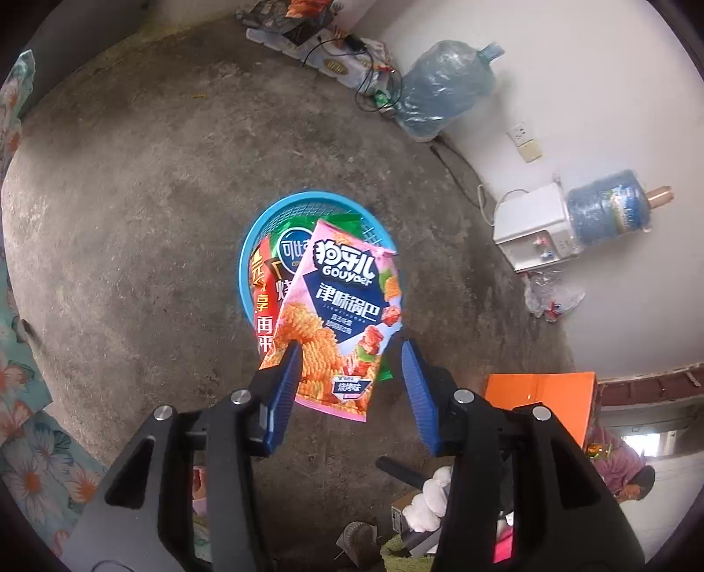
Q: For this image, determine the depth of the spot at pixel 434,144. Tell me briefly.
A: Looks like 0.985m.
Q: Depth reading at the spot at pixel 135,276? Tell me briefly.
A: About 0.385m.
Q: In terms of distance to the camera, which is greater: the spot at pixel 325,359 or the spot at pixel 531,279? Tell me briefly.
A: The farther one is the spot at pixel 531,279.
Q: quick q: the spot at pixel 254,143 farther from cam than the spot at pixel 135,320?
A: Yes
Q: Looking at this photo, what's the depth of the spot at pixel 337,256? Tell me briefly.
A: The spot at pixel 337,256 sits about 0.309m away.
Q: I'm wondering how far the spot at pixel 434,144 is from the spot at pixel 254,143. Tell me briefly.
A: Somewhere around 0.747m.
